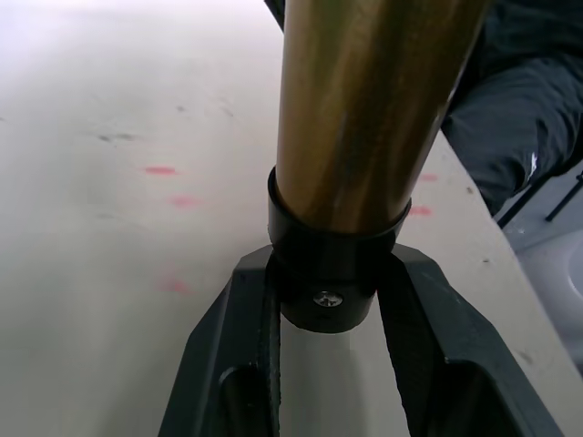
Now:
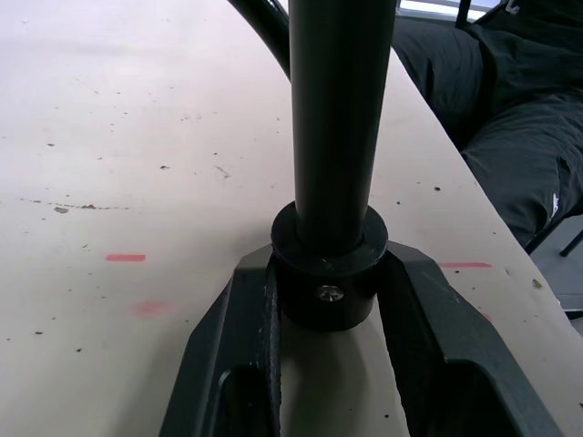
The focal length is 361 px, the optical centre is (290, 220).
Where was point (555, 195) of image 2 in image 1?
[533, 154]
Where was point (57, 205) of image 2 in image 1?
[99, 133]
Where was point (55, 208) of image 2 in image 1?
[97, 136]
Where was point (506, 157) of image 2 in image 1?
[489, 119]
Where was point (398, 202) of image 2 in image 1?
hidden
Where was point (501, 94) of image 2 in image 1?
[488, 59]
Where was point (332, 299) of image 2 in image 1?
on the gripper
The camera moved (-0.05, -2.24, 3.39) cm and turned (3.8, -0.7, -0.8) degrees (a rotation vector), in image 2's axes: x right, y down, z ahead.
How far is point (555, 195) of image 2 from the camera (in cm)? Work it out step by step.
In image 1: (533, 154)
Lens distortion: small
Without the rotation = (533, 154) rotated by (-3.8, 0.7, 0.8) degrees = (538, 181)
Shift in x = 538 - 555 = -17 px
Pixels from centre = 538 - 290 = 248 px
Depth = (focal length * move right - pixels from centre * move ahead) / shift = (361 * (-0.05) - 248 * 3.39) / (-17) = (-18.05 - 840.72) / (-17) = -858.77 / (-17) = 50.5 cm
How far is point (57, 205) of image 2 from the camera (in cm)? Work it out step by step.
In image 1: (99, 133)
Lens distortion: small
Without the rotation = (99, 133) rotated by (-3.8, 0.7, 0.8) degrees = (108, 156)
Shift in x = 108 - 57 = 51 px
Pixels from centre = 108 - 290 = -182 px
Depth = (focal length * move right - pixels from centre * move ahead) / shift = (361 * (-0.05) - (-182) * 3.39) / 51 = (-18.05 - (-616.98)) / 51 = 598.93 / 51 = 11.7 cm
